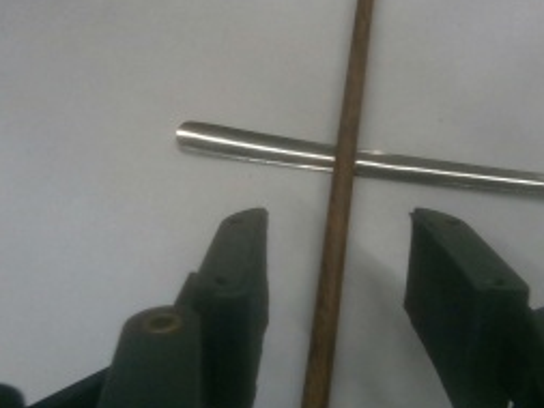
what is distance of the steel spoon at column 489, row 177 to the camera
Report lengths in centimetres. 12.8
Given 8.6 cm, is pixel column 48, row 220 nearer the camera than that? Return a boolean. False
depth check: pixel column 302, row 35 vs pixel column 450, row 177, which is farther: pixel column 302, row 35
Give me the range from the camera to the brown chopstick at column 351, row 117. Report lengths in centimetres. 14.0
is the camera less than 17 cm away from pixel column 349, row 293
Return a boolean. True
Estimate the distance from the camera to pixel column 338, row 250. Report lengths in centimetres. 12.5
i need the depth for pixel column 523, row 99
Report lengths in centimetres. 13.7
